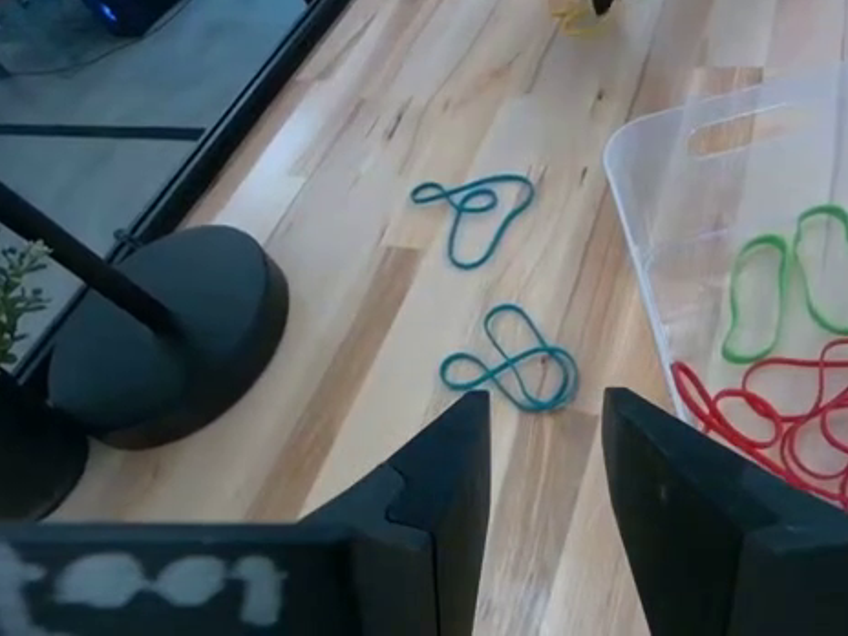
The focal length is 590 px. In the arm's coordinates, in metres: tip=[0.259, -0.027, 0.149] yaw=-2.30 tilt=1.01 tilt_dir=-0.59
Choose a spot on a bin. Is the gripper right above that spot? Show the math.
Bin: pixel (825, 180)
Spot straight below the gripper: (613, 599)
Gap right in the picture: about 0.139 m
Gap up in the picture: about 0.200 m
Picture right, in the arm's axes = (cos(yaw), sin(yaw)) = (cos(-2.30), sin(-2.30)) = (-0.666, -0.746)
Picture up, in the arm's axes = (-sin(yaw), cos(yaw)) = (0.746, -0.666)
Move = gap right * picture right + gap up * picture up = 0.139 * (-0.666, -0.746) + 0.200 * (0.746, -0.666) = (0.057, -0.237) m
New position = tip + move = (0.259, -0.027) + (0.057, -0.237) = (0.316, -0.264) m
Length of the move = sqrt(0.057^2 + (-0.237)^2) = 0.244 m
Lined up (within 0.02 m)? 0.244 >= 0.02, so no
